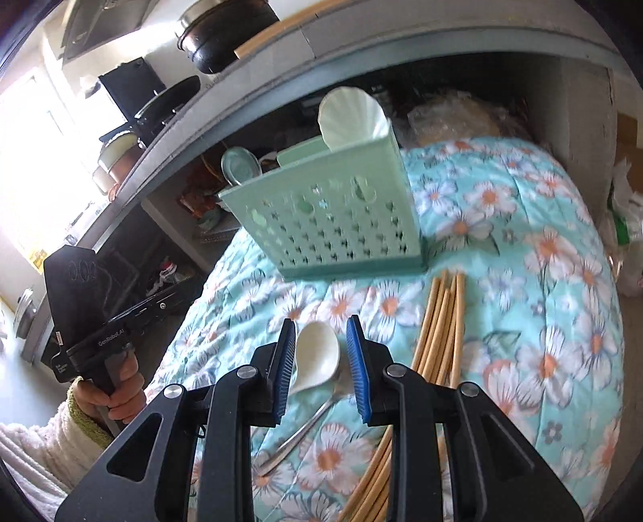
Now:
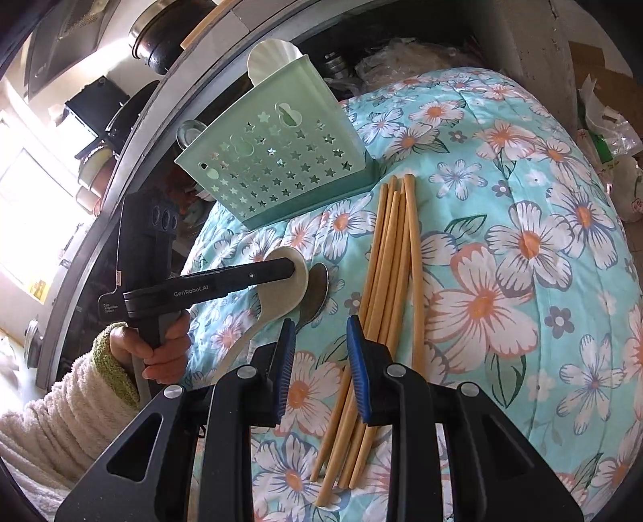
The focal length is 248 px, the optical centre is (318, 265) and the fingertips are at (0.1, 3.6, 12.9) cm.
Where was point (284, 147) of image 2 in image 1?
[347, 216]
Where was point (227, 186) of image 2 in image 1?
[272, 236]
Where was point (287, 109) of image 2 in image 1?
[362, 183]
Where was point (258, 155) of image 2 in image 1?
[316, 217]
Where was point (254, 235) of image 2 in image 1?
[291, 288]
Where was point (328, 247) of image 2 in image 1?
[373, 329]
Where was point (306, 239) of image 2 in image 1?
[350, 312]
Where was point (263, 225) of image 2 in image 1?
[301, 277]
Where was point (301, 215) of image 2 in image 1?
[345, 281]
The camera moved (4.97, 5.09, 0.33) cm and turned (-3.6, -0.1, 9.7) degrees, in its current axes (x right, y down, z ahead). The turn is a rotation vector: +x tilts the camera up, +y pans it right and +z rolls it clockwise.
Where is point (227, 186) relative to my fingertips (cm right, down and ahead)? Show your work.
Match in image 1: (272, 236)
Lens distortion: too large to triangulate
Estimated depth: about 26.3 cm
Right of the camera: about -10.6 cm
Down from the camera: about -9.1 cm
From the fingertips = (right, down, depth) - fingertips = (-10.6, -9.1, 26.3) - (0.1, 3.6, 12.9) = (-10.7, -12.7, 13.4) cm
Between the fingers? no
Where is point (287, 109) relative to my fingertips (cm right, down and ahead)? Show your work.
Match in image 1: (362, 183)
Lens distortion: too large to triangulate
Estimated depth: about 17.9 cm
Right of the camera: about -2.6 cm
Down from the camera: about -13.2 cm
From the fingertips = (right, down, depth) - fingertips = (-2.6, -13.2, 17.9) - (0.1, 3.6, 12.9) = (-2.7, -16.8, 5.0) cm
Between the fingers? no
